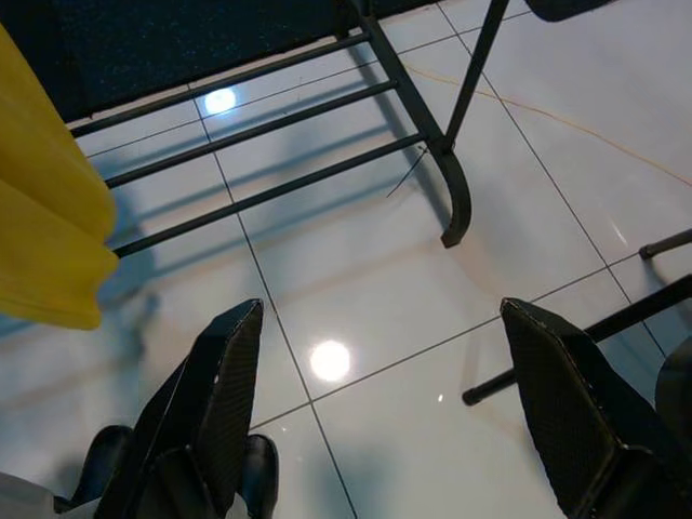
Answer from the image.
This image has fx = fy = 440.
Query: how much deeper in the frame is the spot at (530, 161) than the spot at (509, 411)
Report lengths in inches.
Result: The spot at (530, 161) is 6.3 inches farther back.
Query: How far does the spot at (468, 231) sit from the spot at (480, 247) (inches)?
Result: My estimate is 1.3 inches.
Query: Give me the range from the camera to the spot at (435, 483). Report lengths in inches.
Result: Estimated at 24.0 inches.
Query: camera to the spot at (480, 247) distance pls
Report lengths in inches.
Result: It's about 28.8 inches away.
Query: Checking: how far is the spot at (468, 231) from my camera right now (inches)?
Result: It's 29.1 inches away.
